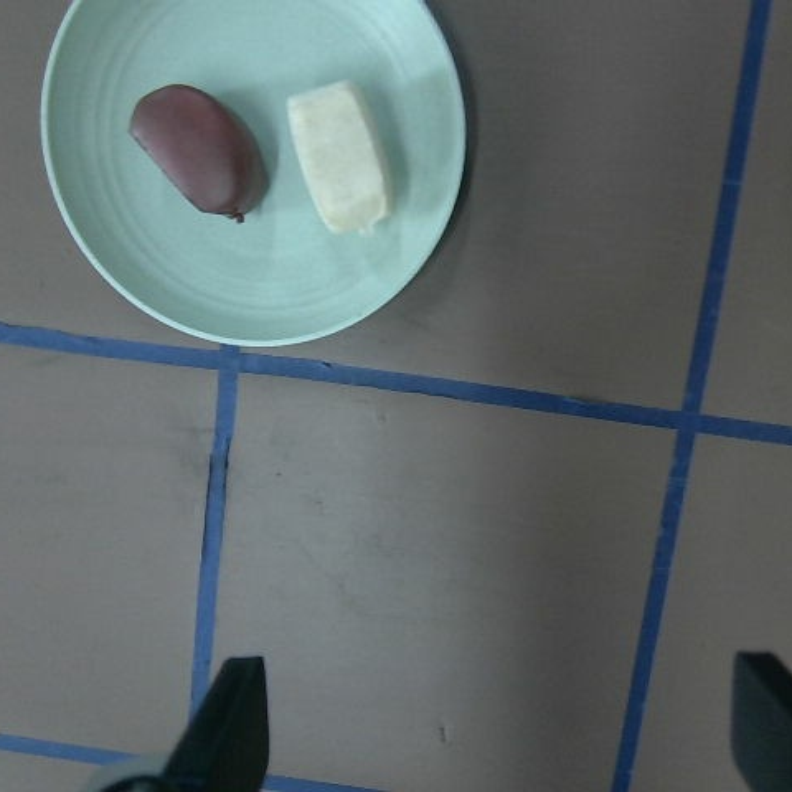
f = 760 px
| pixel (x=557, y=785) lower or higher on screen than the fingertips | lower |
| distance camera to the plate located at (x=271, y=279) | 39 centimeters |
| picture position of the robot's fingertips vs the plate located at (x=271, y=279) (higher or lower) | lower |
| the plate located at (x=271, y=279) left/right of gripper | left |
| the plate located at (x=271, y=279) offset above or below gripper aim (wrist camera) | up 9 centimeters |
